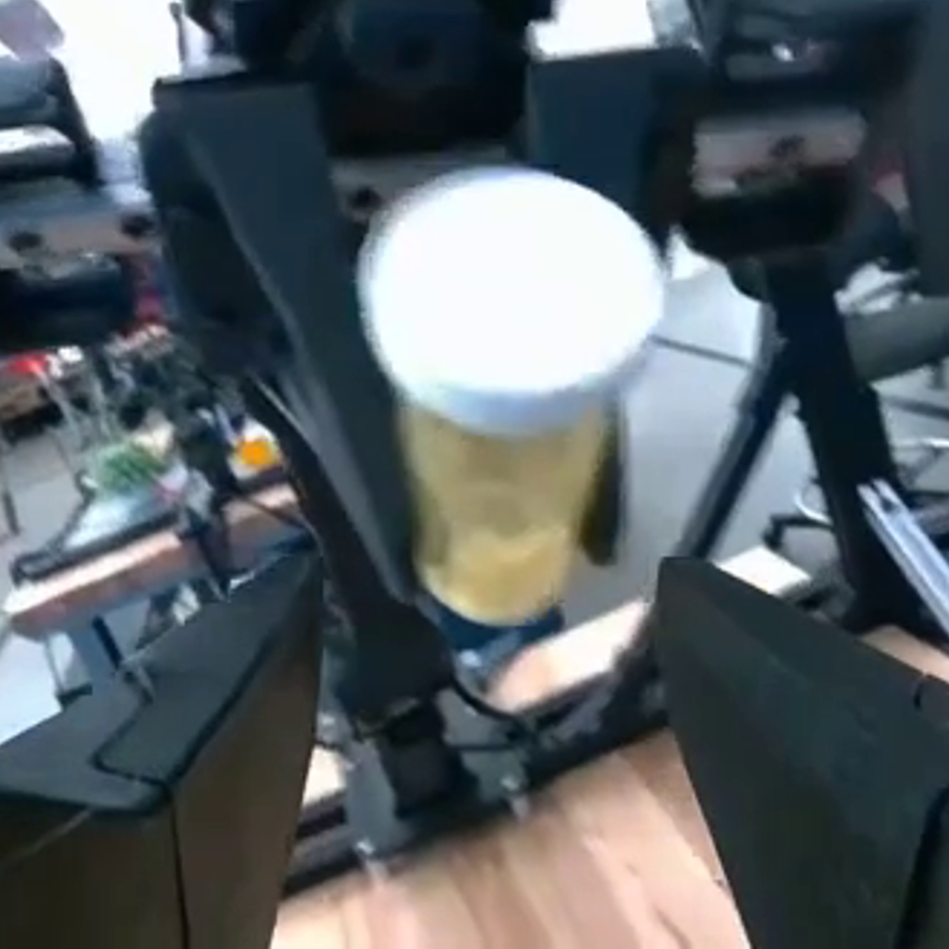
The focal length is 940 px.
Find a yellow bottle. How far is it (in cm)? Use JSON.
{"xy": [509, 269], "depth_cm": 11.0}
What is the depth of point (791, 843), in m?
0.076
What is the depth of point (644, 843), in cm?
57.7
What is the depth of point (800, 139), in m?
0.177
